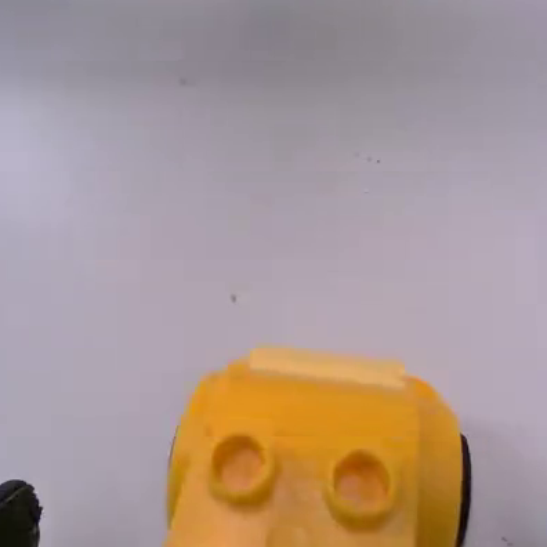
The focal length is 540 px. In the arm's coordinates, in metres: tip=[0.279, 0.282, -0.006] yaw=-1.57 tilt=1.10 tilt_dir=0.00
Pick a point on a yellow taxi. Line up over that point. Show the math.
Yellow taxi: at (303, 449)
Where the gripper would land: (299, 508)
Offset right in the picture ≈ 0.001 m
Offset up in the picture ≈ 0.003 m
Picture right, in the arm's axes = (cos(yaw), sin(yaw)) = (cos(-1.57), sin(-1.57)) = (0.001, -1.000)
Picture up, in the arm's axes = (-sin(yaw), cos(yaw)) = (1.000, 0.001)
Move = offset right × picture right + offset up × picture up = 0.001 × (0.001, -1.000) + 0.003 × (1.000, 0.001) = (0.003, -0.001) m
New position = tip + move = (0.279, 0.282) + (0.003, -0.001) = (0.282, 0.281) m
Length of the move = √(0.003² + (-0.001)²) = 0.003 m
Lined up before the move (within 0.02 m)? 0.003 < 0.02, so yes
